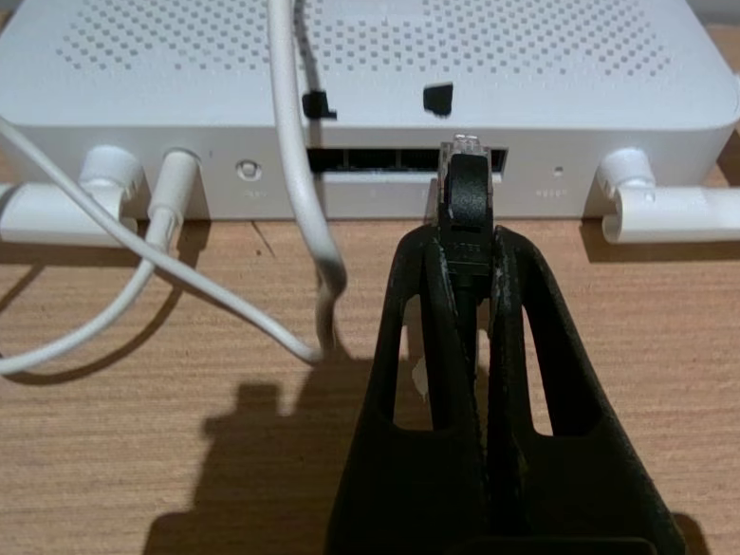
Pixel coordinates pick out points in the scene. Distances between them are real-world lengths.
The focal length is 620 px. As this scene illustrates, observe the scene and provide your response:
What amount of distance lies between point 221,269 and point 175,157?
31mm

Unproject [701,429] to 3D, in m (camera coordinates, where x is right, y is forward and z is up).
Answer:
(0.076, 0.137, -0.035)

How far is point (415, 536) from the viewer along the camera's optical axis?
66 millimetres

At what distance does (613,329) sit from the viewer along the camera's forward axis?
15.4 centimetres

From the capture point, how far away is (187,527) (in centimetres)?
12.5

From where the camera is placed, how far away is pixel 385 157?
6.46 inches

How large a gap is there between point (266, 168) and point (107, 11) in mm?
68

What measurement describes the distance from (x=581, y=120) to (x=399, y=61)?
50 millimetres

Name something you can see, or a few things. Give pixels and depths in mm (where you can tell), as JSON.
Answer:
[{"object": "router", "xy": [373, 37], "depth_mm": 170}, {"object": "ethernet cable", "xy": [467, 194]}]

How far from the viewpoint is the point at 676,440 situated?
13.5 cm

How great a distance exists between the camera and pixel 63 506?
5.06 inches

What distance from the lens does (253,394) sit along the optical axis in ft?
0.470

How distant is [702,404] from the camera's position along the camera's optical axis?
14.0 cm

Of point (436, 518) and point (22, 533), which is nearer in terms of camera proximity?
point (436, 518)

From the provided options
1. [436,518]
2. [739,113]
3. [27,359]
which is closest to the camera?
[436,518]

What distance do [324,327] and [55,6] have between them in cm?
12.2

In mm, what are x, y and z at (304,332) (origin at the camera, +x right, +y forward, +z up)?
(-16, 154, -14)

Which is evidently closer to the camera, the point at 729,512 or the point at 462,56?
the point at 729,512
